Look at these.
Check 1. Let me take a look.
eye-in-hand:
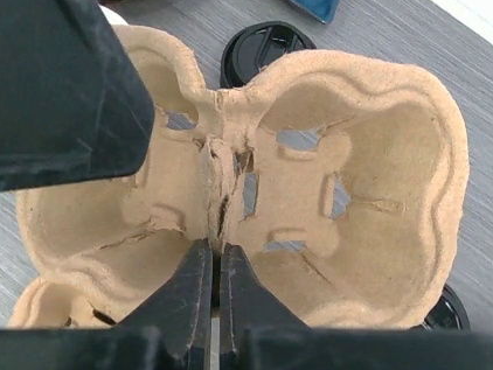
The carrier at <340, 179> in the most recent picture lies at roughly 0.198 metres from the camera.
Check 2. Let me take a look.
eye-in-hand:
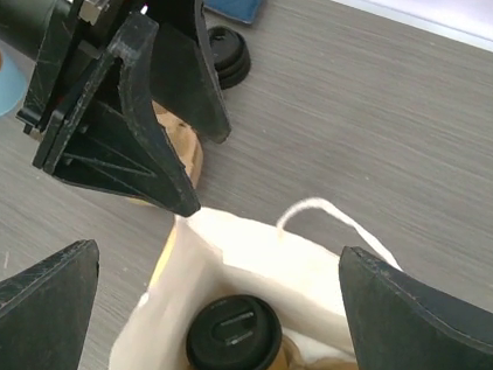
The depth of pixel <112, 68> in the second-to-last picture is 0.064 metres.
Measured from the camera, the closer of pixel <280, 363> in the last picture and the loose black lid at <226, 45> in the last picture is pixel <280, 363> in the last picture.
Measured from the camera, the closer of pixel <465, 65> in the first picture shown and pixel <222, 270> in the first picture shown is pixel <222, 270> in the first picture shown.
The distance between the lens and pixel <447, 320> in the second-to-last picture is 0.302 metres.
